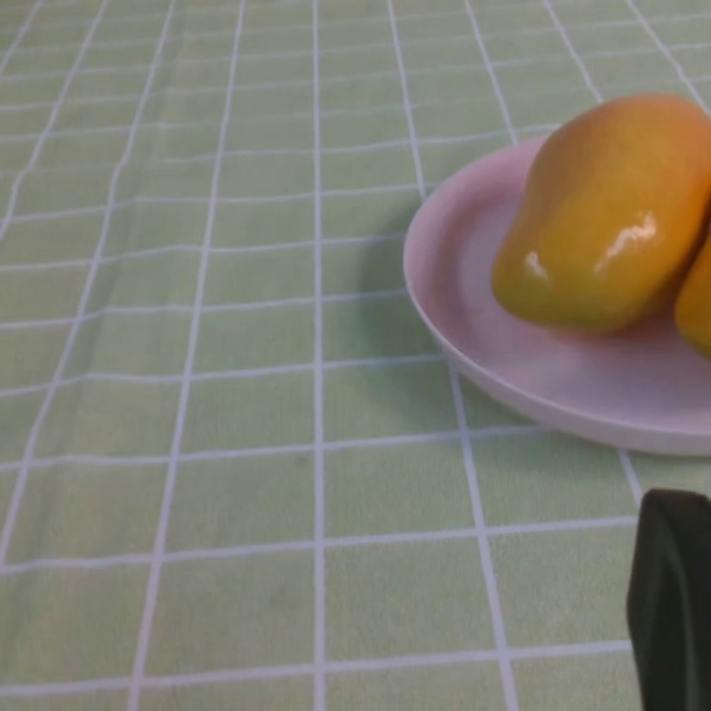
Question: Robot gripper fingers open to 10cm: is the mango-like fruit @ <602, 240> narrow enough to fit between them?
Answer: Yes.

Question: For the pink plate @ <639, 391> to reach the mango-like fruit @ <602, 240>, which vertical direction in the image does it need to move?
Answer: Up.

